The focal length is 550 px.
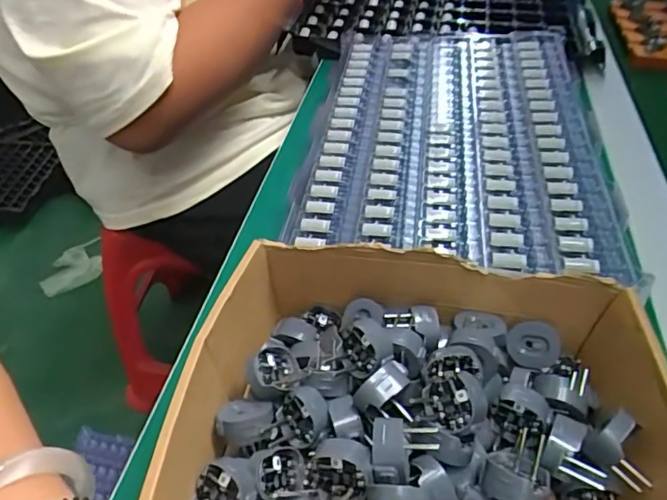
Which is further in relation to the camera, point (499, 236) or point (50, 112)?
point (50, 112)

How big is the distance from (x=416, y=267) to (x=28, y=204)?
1.513 metres

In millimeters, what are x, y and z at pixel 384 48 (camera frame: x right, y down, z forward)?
(55, -219, 590)

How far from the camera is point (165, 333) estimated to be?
4.299 ft

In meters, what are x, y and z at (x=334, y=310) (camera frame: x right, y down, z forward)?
(0.000, 0.039, 0.348)

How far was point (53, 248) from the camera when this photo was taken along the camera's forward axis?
1.447 meters

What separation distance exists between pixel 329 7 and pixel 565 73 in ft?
1.094

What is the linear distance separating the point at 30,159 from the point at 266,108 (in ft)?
4.507

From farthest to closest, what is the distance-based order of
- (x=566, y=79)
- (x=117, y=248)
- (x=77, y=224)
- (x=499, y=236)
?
(x=77, y=224) → (x=117, y=248) → (x=566, y=79) → (x=499, y=236)

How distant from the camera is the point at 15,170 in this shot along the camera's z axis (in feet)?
5.718

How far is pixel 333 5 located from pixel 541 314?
55.1 cm

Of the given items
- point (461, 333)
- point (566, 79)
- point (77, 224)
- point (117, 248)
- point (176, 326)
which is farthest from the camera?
point (77, 224)

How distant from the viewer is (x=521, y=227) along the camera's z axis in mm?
375

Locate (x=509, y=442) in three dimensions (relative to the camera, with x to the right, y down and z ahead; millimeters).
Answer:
(87, 96, 277)

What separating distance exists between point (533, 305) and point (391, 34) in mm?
421

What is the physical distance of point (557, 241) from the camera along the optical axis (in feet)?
1.178

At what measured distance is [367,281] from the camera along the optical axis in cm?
32.9

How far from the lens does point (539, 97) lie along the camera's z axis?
1.608 ft

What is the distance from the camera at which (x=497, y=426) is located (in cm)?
27.9

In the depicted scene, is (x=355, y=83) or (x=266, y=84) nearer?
(x=355, y=83)

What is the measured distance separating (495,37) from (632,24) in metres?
0.230

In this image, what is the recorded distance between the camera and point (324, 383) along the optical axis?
0.282 m

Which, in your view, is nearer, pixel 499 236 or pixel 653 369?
pixel 653 369
